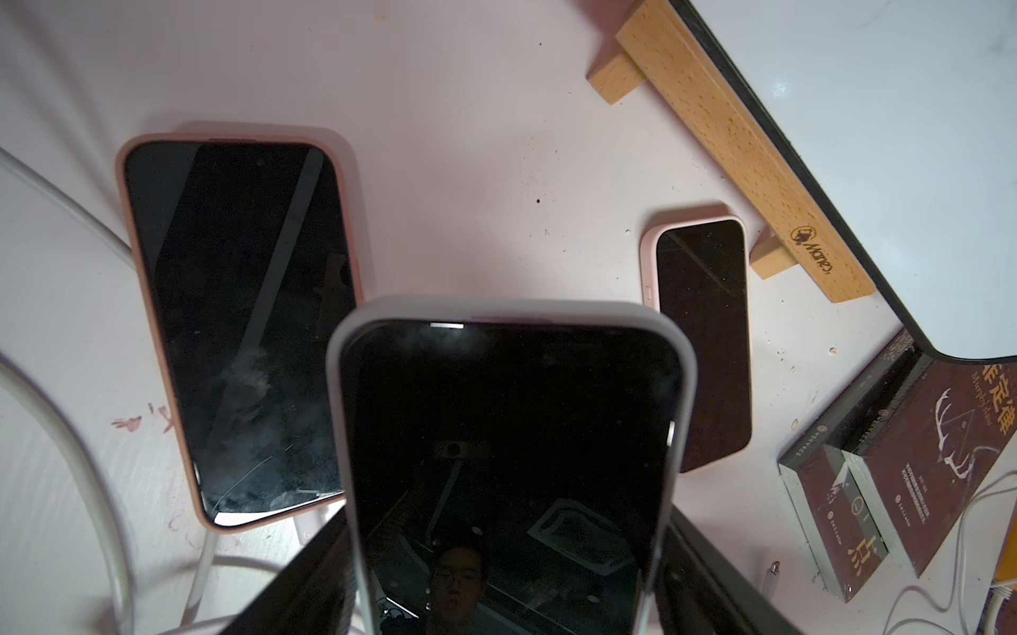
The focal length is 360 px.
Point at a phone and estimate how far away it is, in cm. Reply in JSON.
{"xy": [245, 261], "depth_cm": 14.5}
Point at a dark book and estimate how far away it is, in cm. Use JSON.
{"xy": [919, 426], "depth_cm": 28.3}
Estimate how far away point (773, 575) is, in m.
0.28
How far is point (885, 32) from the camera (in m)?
0.14
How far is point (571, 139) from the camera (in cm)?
19.8
